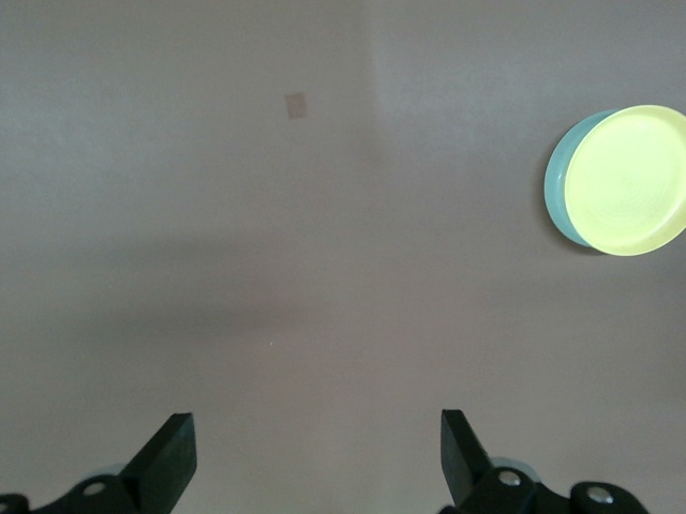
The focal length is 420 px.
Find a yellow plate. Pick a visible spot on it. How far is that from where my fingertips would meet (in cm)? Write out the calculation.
Where the fingertips would meet: at (320, 418), depth ~ 16.4 cm
Yellow plate: at (630, 180), depth ~ 53.0 cm
Ahead = object depth - fingertip depth = 53.0 - 16.4 = 36.6 cm
Right of the fingertips ~ 37.6 cm
Down from the fingertips ~ -16.7 cm
Straight-line distance = sqrt(ahead**2 + right**2 + down**2) = sqrt(36.6**2 + 37.6**2 + (-16.7)**2) = 55.1 cm
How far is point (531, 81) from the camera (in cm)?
51.4
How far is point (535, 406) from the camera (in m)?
0.616
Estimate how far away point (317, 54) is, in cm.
49.7
